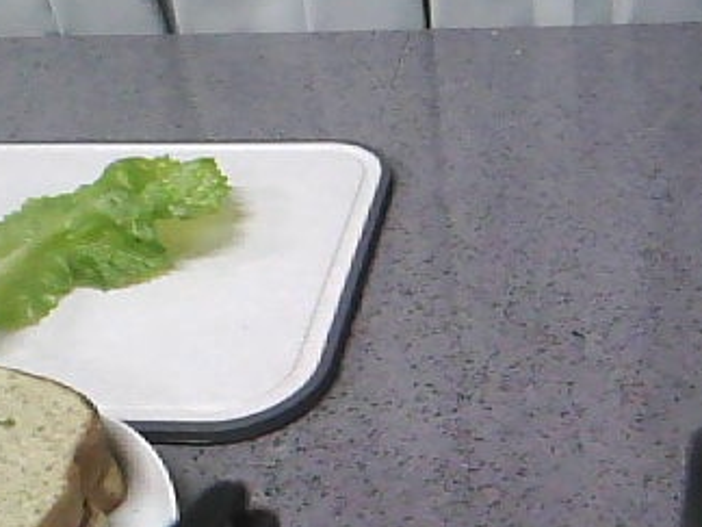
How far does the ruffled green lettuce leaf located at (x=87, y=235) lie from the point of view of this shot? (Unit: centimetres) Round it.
54

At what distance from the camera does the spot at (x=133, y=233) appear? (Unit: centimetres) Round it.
53

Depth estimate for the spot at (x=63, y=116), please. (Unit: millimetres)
716

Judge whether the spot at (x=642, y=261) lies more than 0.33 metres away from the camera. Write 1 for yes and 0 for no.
1

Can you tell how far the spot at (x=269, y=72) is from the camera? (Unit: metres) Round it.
0.74

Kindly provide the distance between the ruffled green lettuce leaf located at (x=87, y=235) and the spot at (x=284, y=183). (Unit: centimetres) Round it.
11

